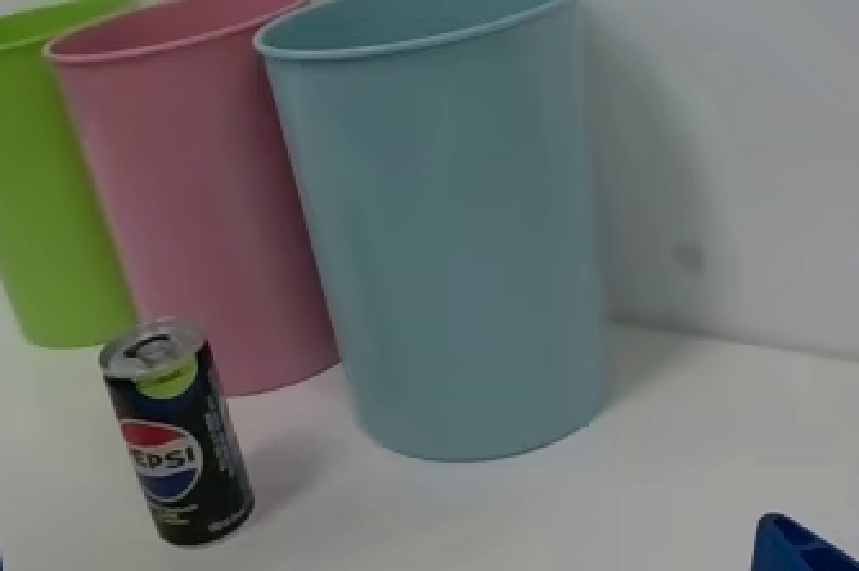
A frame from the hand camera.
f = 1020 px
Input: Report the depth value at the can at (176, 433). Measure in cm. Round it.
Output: 47 cm
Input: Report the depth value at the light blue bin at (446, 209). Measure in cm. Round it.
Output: 46 cm
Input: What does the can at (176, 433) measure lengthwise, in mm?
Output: 114 mm
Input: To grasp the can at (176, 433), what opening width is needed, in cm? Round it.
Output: 5 cm
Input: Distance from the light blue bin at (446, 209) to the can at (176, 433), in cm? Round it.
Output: 16 cm
